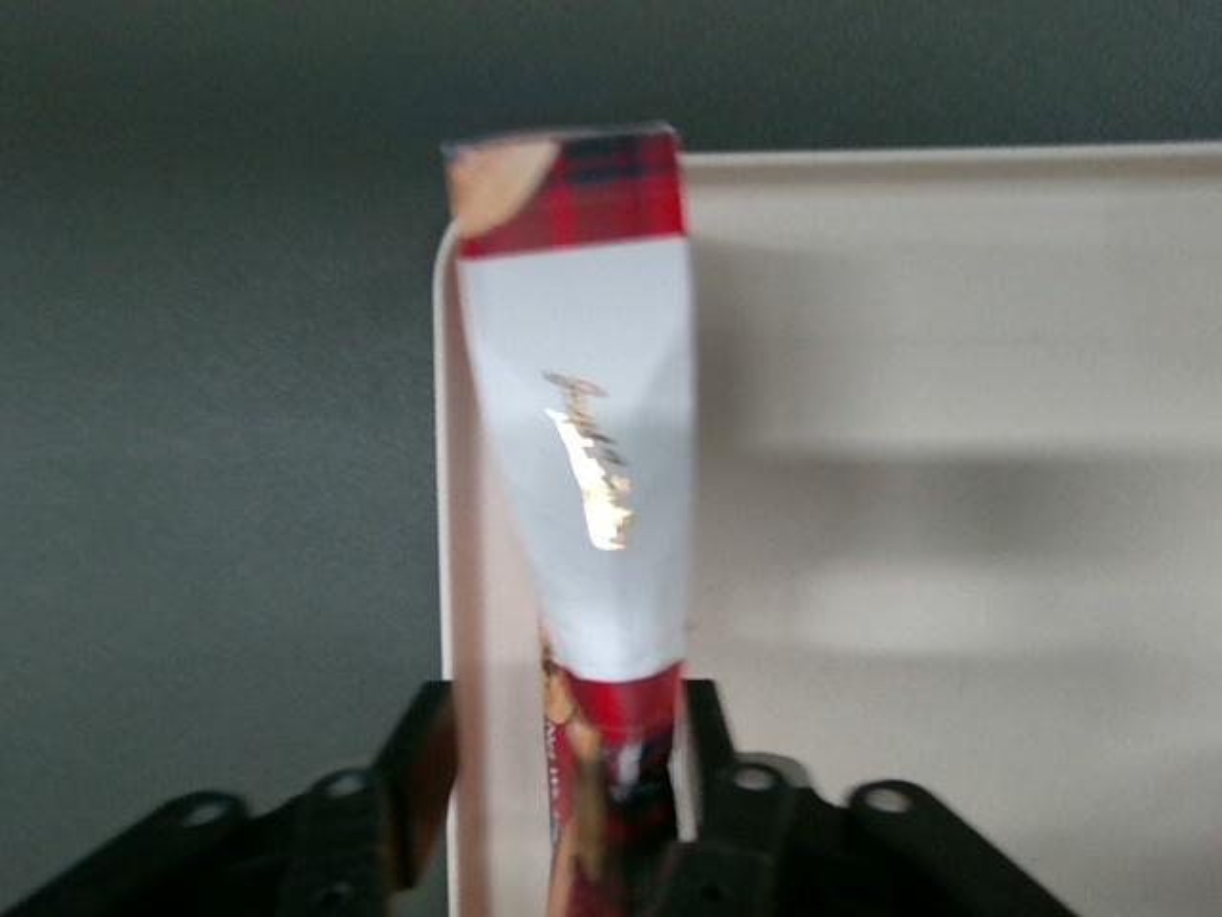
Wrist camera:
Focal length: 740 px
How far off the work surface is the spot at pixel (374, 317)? 0.0 centimeters.
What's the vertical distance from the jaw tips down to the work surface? 5.2 centimeters.
